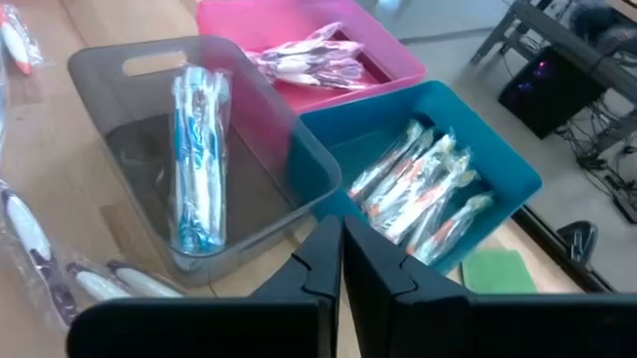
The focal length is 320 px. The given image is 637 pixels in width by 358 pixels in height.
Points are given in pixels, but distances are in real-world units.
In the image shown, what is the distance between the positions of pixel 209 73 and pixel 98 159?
0.125 metres

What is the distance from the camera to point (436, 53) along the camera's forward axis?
2.651 meters

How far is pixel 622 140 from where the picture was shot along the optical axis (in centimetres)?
233.2

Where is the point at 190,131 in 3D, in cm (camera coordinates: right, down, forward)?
(-10.2, -3.6, 26.0)

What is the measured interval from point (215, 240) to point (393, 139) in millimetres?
281

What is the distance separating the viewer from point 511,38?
2645 mm

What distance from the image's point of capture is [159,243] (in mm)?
254

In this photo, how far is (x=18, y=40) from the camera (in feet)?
1.039

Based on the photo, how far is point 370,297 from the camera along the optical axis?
0.072 meters

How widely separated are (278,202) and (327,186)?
67 millimetres

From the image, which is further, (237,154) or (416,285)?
(237,154)

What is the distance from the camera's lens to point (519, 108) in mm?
2433

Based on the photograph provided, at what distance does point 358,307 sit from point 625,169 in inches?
129.93

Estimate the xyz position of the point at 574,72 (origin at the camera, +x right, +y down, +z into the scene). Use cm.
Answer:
(172.1, -69.5, 213.7)

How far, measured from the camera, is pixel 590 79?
82.26 inches

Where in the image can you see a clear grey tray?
(200, 149)

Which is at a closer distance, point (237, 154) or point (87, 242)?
point (87, 242)

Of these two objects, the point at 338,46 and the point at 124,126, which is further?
the point at 338,46
